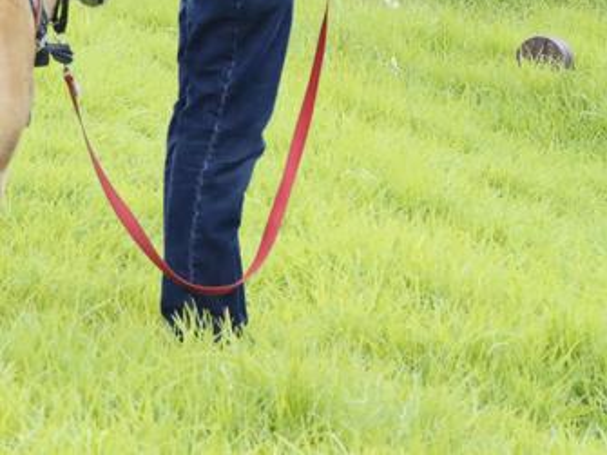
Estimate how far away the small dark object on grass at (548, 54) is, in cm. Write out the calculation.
Edges: (517, 49), (574, 59)
Real size: about 25.0 cm
Apparent size = sqrt((574 - 517)^2 + (59 - 49)^2) = 58 px
Focal length: about 3090 px
Depth = focal length * real size / apparent size = 3090 * 25.0 / 58 = 1331.9 cm
